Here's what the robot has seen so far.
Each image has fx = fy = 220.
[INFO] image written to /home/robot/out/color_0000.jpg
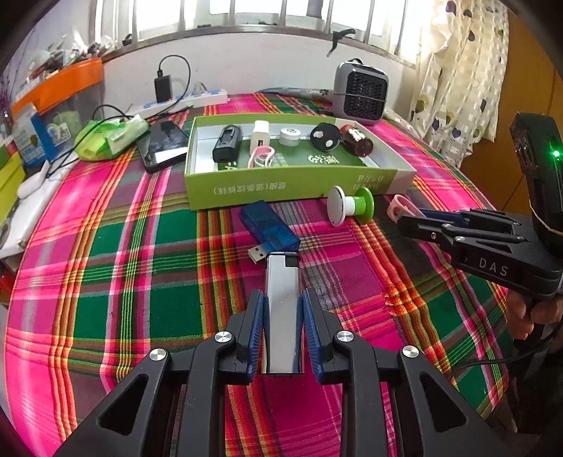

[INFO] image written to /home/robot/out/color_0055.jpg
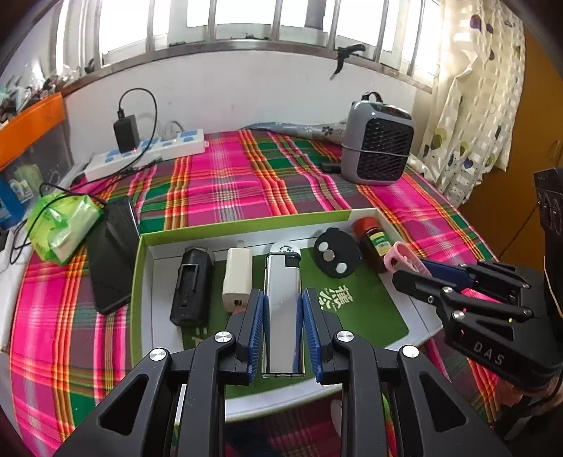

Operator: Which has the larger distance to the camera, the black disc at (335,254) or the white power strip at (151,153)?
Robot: The white power strip is more distant.
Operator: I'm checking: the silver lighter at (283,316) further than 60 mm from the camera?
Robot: yep
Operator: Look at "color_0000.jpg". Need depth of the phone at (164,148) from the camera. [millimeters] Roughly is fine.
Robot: About 247 mm from the camera.
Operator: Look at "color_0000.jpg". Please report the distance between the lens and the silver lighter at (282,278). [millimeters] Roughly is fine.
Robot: About 127 mm.
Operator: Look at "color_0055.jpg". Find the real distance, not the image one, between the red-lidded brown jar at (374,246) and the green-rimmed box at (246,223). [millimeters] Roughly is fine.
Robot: 122 mm or so.
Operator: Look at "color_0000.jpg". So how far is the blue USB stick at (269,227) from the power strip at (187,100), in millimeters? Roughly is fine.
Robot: About 434 mm, straight-line.
